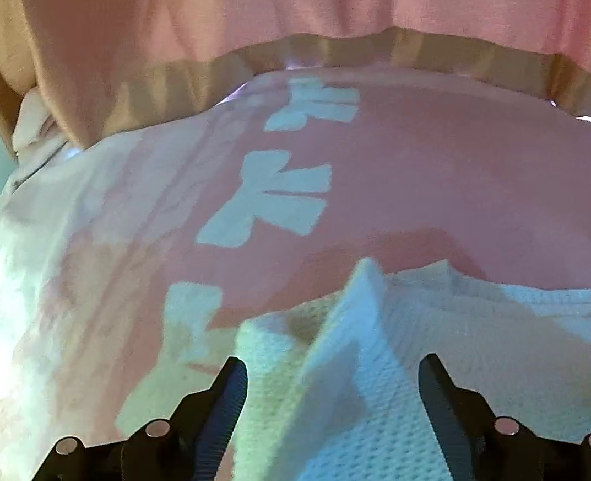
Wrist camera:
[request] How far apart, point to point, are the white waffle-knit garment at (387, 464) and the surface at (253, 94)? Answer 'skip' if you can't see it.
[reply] 391 mm.
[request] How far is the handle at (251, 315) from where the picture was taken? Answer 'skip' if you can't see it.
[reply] skip
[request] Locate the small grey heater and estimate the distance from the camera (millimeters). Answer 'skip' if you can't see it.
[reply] skip
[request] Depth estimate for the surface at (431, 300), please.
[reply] 186 mm.
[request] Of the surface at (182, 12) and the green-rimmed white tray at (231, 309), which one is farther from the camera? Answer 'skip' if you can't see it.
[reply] skip
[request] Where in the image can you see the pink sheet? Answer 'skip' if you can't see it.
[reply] (470, 188)
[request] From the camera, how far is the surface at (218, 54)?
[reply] 327 mm.
